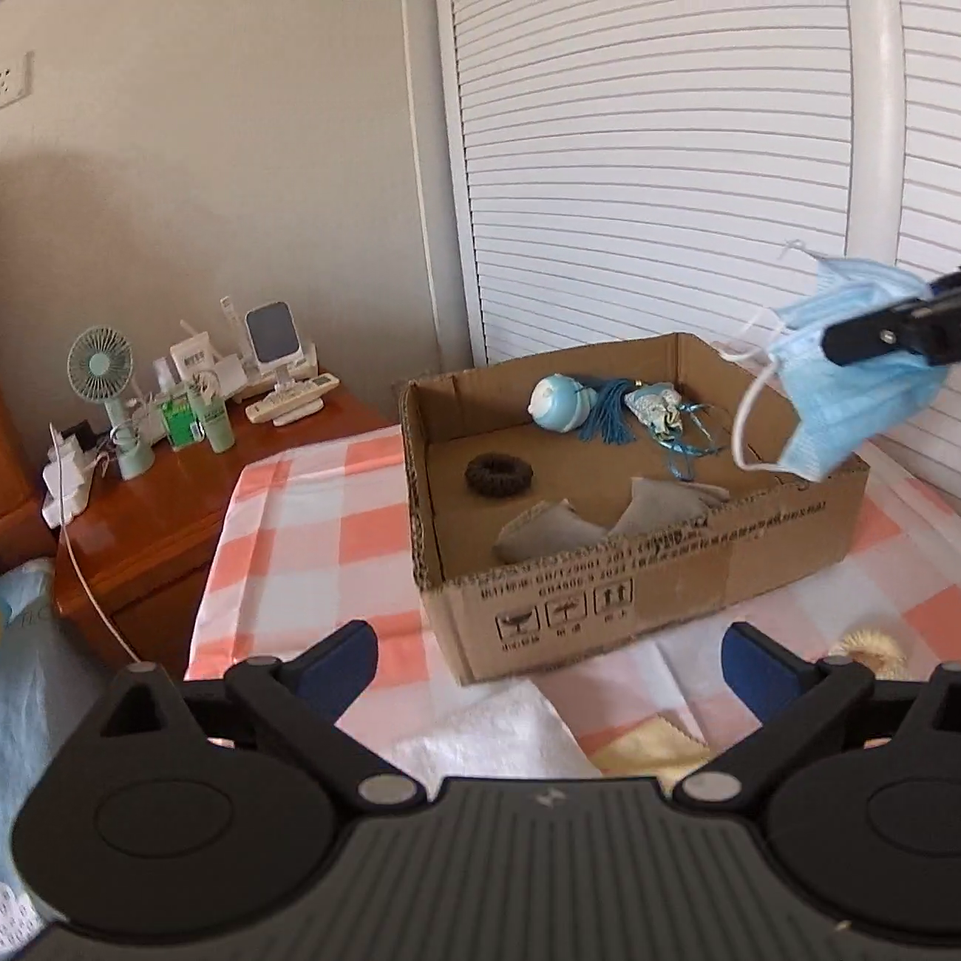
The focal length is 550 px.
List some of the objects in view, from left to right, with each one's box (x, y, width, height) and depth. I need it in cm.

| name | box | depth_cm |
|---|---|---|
| green desk fan | [67, 326, 87, 154] | 51.1 |
| green bottle | [188, 371, 46, 83] | 57.3 |
| white power strip | [245, 373, 95, 51] | 64.9 |
| white cloth | [381, 681, 219, 116] | 23.1 |
| brown cardboard box | [401, 334, 467, 349] | 24.1 |
| dark brown hair tie | [465, 452, 69, 46] | 37.9 |
| light blue round jar | [528, 374, 69, 59] | 41.8 |
| blue tassel | [577, 377, 60, 68] | 44.4 |
| beige cloth | [589, 716, 124, 76] | 23.0 |
| beige scrunchie | [829, 628, 81, 52] | 24.8 |

